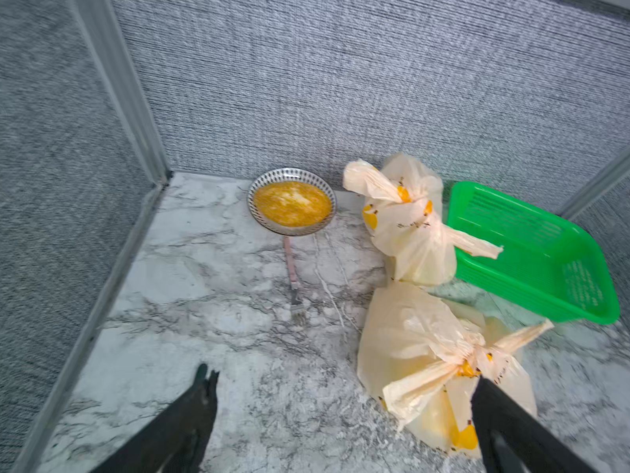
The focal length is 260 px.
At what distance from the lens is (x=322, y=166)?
0.71 m

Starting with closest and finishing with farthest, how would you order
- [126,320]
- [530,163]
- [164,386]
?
[164,386], [126,320], [530,163]

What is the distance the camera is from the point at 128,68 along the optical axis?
0.55m

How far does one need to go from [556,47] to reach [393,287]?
21.96 inches

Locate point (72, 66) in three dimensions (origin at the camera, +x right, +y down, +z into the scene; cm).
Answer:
(-37.3, -24.6, 45.1)

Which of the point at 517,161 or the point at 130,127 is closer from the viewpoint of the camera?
the point at 130,127

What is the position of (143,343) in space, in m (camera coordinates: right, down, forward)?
(-0.271, 0.161, 0.444)

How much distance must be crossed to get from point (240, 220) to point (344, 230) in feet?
0.77

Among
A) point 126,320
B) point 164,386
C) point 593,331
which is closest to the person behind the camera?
point 164,386

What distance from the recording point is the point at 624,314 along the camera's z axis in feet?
2.01

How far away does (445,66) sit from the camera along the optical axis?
53.4 centimetres

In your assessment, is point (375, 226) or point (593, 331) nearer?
point (375, 226)

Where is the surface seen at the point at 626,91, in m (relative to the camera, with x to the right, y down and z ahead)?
(0.688, -0.302, 0.527)

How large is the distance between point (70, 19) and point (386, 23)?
1.666 ft

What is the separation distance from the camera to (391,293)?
0.45 meters

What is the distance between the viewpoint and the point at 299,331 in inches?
18.85

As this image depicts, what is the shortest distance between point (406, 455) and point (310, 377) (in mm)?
184

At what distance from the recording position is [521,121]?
0.60 m

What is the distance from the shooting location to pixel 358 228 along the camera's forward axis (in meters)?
0.63

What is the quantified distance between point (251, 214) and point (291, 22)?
1.162 feet

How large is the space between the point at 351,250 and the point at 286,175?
9.61 inches

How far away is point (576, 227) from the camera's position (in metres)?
0.59

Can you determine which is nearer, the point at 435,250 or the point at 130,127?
the point at 435,250
